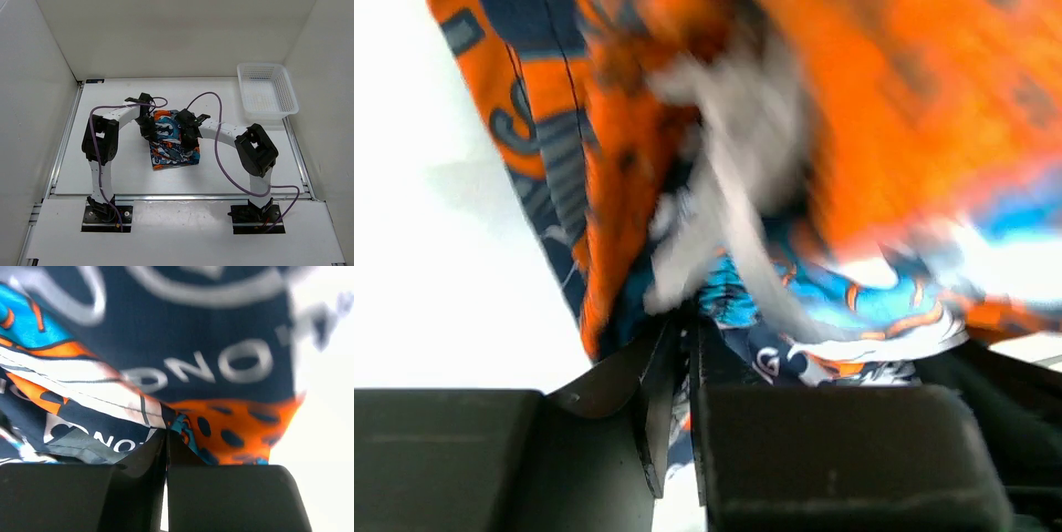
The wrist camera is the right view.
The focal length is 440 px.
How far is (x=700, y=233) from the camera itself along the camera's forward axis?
115mm

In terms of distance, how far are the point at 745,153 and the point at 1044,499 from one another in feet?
0.560

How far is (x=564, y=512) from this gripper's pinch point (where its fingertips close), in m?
0.106

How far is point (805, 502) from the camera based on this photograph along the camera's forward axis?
0.094ft

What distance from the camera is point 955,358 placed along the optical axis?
190 mm

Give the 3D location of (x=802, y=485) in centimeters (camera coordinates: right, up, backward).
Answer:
(0.7, -1.5, -2.9)

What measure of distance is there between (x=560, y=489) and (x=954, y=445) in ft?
0.116

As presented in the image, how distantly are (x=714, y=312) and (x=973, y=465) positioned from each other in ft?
0.352

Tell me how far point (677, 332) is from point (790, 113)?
0.070 meters

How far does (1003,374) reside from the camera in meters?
0.183

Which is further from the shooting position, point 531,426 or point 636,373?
point 636,373

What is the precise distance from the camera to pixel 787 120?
0.093 metres

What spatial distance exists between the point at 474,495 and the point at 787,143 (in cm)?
8.6

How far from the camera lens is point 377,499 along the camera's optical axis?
29 mm

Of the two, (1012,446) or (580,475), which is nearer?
(580,475)

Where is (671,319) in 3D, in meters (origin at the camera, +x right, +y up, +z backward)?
(-0.009, -0.015, -0.132)

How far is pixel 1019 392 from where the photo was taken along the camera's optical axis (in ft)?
0.578

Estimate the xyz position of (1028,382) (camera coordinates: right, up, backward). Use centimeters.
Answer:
(13.6, -4.6, -17.7)

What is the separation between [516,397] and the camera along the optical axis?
3.3cm

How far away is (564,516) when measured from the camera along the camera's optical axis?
0.044m

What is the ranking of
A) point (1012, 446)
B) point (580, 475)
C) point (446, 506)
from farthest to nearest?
point (1012, 446) → point (580, 475) → point (446, 506)

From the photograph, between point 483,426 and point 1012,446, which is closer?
point 483,426

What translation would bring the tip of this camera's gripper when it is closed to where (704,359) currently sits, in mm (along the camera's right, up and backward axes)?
(6, -3, 52)

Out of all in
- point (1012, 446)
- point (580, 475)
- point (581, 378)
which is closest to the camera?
point (580, 475)

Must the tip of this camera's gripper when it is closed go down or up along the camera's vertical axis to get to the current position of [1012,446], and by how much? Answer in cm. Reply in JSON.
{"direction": "down", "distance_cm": 5.9}
